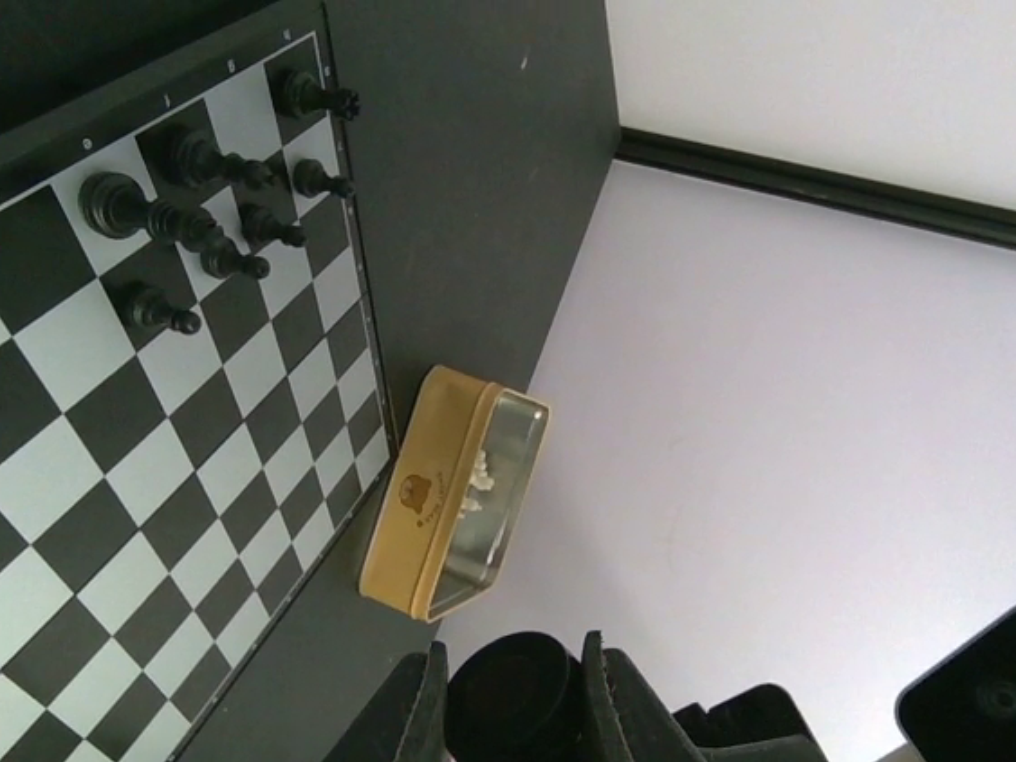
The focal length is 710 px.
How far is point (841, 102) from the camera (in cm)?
67.6
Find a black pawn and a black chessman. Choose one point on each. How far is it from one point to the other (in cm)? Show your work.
Black pawn: at (264, 226), depth ≈ 26.9 cm
Black chessman: at (116, 206), depth ≈ 20.5 cm
Gap in the image plane ≈ 2.5 cm
Depth gap = 26.9 - 20.5 = 6.4 cm
Total distance = sqrt(gap in the image plane^2 + depth gap^2) = sqrt(2.5^2 + 6.4^2) = 6.9 cm
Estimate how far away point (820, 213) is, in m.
0.80
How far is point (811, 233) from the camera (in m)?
0.80
